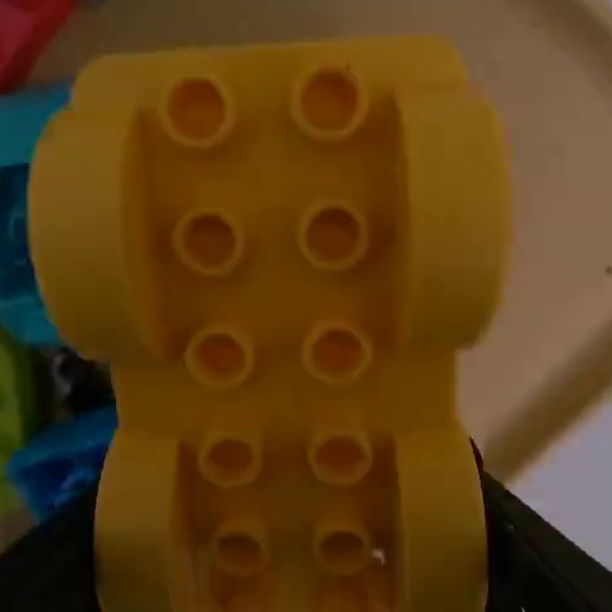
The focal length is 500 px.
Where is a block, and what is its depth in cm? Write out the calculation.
Pixel: (281, 288)
Edge pixels: (56, 324), (487, 324)
Apparent size = 487 − 56 = 431 px
Real size ≈ 5.4 cm
Depth = focal length × real size / apparent size = 500 × 5.4 / 431 = 6.3 cm
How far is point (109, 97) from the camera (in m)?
0.065
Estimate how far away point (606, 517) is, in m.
0.160
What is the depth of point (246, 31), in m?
0.120
